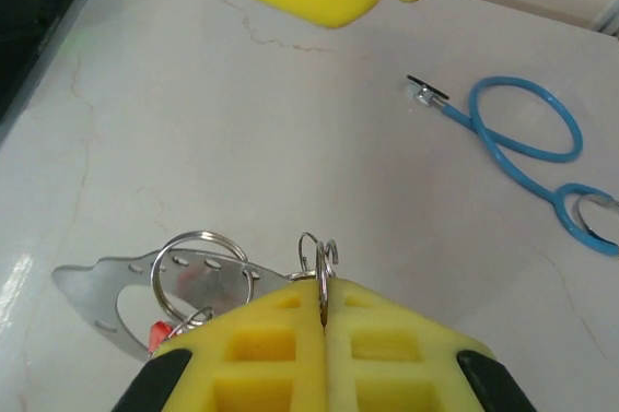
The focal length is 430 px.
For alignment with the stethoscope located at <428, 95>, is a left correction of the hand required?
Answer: No
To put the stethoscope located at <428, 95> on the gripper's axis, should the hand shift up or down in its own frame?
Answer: Down.
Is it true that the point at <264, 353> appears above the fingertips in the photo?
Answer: No.
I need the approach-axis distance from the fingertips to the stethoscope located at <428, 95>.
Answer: 326 millimetres.
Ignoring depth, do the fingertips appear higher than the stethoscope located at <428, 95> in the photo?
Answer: No.
